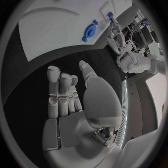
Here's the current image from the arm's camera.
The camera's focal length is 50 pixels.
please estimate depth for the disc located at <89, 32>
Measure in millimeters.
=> 160 millimeters
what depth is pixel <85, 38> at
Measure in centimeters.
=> 18.8 centimeters
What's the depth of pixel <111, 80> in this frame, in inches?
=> 51.3 inches
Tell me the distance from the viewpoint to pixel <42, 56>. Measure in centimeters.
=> 12.4 centimeters
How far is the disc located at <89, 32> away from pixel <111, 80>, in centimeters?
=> 142.5 centimeters
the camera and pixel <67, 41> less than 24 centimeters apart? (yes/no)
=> Yes
